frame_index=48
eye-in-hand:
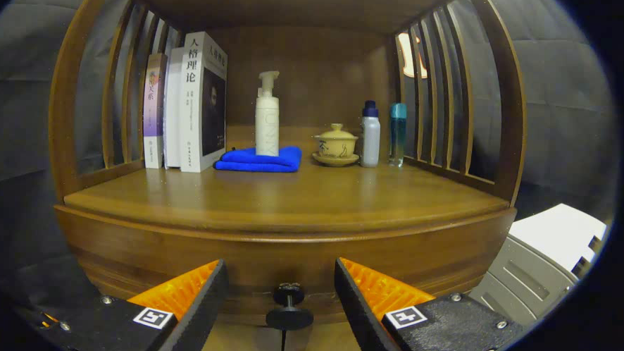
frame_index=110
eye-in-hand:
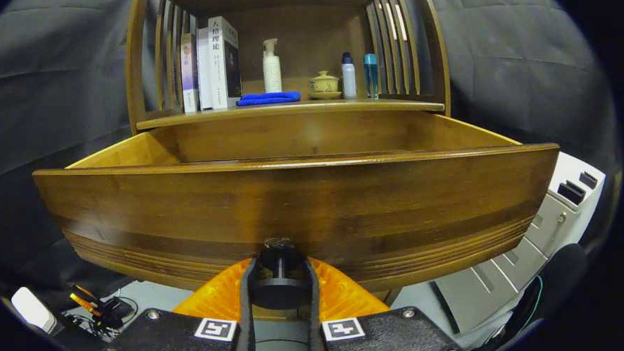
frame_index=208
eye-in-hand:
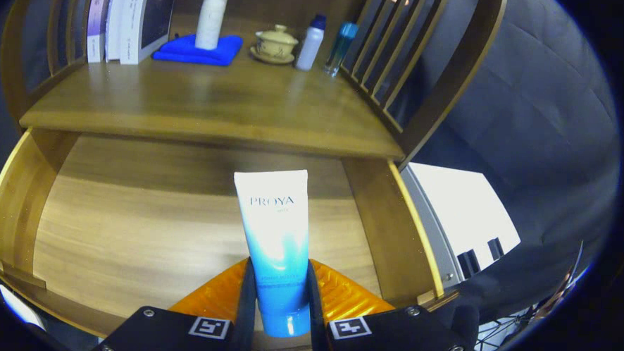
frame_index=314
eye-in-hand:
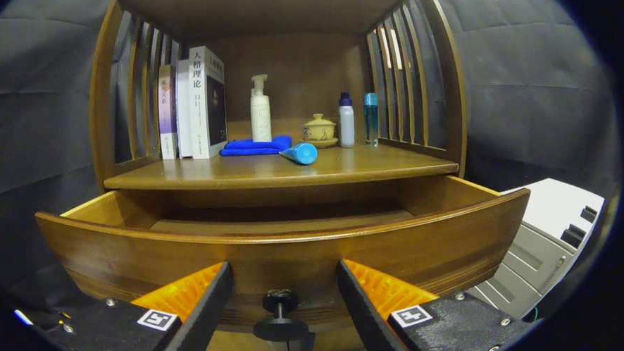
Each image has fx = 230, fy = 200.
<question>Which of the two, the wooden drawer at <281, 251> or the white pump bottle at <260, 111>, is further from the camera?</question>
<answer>the white pump bottle</answer>
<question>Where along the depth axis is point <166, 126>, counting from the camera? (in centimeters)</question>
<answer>40.5 cm</answer>
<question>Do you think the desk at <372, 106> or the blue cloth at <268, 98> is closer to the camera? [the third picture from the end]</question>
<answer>the desk</answer>
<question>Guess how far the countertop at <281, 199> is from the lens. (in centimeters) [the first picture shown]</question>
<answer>23.9 cm</answer>
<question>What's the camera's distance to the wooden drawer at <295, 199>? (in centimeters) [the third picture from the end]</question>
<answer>13.5 cm</answer>
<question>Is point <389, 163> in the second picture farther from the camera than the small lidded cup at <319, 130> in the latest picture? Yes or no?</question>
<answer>no</answer>
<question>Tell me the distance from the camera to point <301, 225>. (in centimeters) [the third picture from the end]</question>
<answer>14.3 cm</answer>
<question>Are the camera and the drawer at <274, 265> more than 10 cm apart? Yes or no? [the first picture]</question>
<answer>yes</answer>
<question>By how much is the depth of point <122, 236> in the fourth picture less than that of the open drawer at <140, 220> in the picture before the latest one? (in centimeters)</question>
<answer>9.3 cm</answer>
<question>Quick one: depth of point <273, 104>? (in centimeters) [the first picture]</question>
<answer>38.8 cm</answer>
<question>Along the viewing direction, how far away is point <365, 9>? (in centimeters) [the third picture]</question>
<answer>37.2 cm</answer>
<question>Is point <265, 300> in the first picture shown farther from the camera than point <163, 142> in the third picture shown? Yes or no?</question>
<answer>no</answer>
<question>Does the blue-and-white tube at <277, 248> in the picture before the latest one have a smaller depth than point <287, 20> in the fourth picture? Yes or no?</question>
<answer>yes</answer>
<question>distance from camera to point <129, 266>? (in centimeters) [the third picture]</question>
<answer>18.0 cm</answer>
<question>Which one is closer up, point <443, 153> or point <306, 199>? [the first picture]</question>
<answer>point <306, 199></answer>
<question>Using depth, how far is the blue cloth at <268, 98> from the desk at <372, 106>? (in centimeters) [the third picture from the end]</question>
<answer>26.8 cm</answer>
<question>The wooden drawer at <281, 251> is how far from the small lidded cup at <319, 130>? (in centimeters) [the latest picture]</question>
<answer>38.2 cm</answer>
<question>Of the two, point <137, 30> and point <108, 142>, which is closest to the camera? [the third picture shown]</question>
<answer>point <137, 30></answer>
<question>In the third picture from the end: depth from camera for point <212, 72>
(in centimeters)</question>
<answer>43.8 cm</answer>
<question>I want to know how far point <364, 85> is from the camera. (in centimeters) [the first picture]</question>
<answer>49.6 cm</answer>
